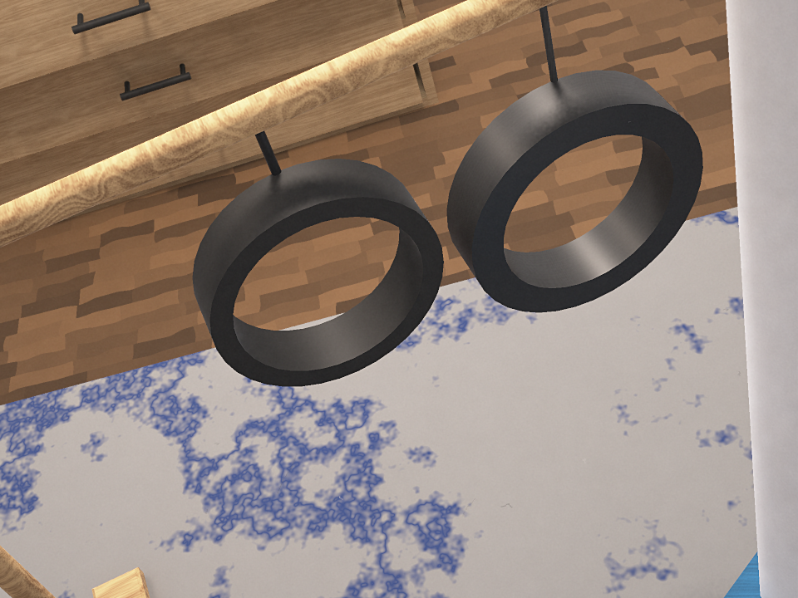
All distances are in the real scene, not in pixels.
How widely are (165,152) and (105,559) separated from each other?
15.39 inches

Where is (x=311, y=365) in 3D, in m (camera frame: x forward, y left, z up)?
(0.445, 0.035, -0.027)

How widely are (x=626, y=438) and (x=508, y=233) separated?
98.4 cm

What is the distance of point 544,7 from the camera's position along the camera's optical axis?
0.394m

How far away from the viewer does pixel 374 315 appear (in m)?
0.456

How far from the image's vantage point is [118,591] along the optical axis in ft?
2.149

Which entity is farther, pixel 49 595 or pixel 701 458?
pixel 701 458

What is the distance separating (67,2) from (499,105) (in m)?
0.692

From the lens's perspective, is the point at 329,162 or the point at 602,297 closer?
the point at 329,162

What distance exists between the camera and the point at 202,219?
1.795 metres

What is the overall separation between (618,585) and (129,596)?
28.1cm

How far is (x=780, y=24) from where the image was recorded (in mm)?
184

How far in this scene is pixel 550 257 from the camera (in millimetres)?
481

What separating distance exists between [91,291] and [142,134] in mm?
262

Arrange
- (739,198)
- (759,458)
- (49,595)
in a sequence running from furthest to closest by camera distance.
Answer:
(49,595) > (759,458) > (739,198)

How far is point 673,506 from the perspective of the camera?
62.4 cm

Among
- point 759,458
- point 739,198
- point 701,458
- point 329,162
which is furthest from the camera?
point 701,458

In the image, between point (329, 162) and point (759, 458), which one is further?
point (329, 162)

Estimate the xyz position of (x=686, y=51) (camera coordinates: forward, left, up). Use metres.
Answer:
(1.790, -0.461, 0.397)

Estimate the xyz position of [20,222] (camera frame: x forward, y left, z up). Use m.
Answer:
(0.368, 0.125, 0.025)

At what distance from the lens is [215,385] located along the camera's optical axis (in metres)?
0.754

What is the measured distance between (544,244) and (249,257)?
1236 mm

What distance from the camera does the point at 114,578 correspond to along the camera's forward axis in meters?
0.664
